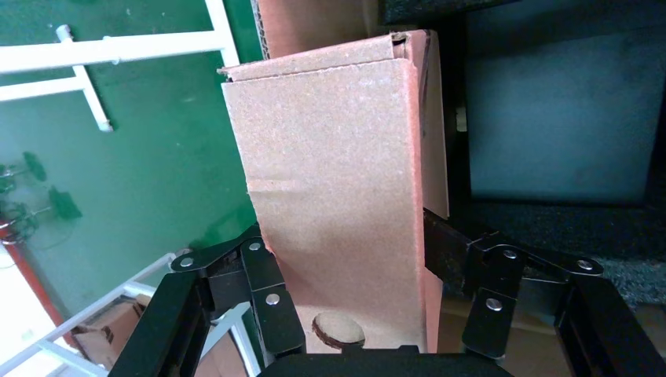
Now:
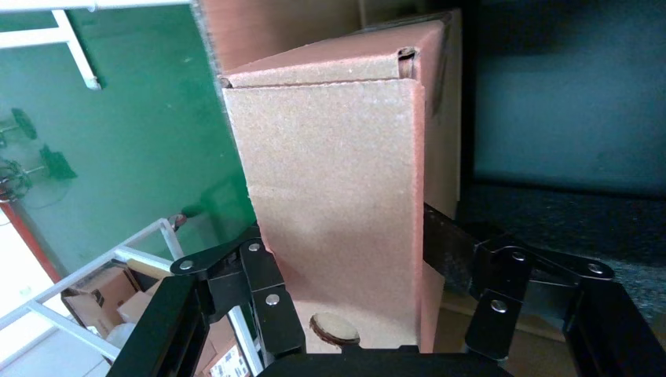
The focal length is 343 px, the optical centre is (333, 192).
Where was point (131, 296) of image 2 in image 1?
hidden
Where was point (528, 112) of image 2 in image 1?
[512, 136]
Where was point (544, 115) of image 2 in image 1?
[526, 138]
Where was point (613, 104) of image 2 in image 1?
[581, 127]
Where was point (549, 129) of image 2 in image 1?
[532, 150]
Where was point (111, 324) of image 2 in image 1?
hidden
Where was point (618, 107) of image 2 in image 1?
[586, 129]
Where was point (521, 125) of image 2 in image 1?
[508, 147]
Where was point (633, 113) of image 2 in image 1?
[598, 133]
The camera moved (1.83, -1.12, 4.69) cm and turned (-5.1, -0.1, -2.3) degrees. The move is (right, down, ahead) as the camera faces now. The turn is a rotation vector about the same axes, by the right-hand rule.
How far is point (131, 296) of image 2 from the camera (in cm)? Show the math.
Same point in image 1: hidden, so can't triangulate
Depth by eye ~ 141.3 cm
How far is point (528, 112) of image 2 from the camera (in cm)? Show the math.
Same point in image 1: (512, 136)
Lens distortion: small
Corrected for the turn = (512, 136) rotated by (5.1, 0.1, 2.3) degrees = (519, 111)
Parallax in x = 519 - 528 = -9 px, too small to triangulate
Depth by eye ~ 28.8 cm
